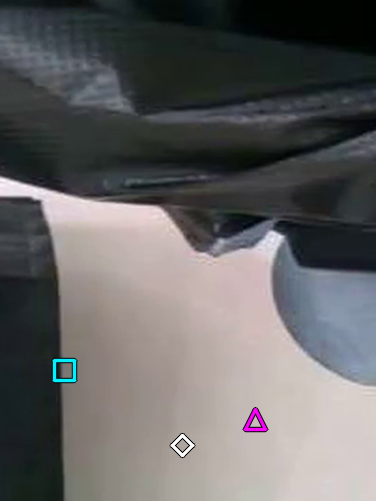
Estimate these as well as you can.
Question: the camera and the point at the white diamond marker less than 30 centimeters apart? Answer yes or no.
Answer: no

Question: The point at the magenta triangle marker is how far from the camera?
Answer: 40.2 centimeters

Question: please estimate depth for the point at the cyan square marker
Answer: 39.1 centimeters

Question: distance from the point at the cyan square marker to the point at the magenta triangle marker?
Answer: 9.9 centimeters

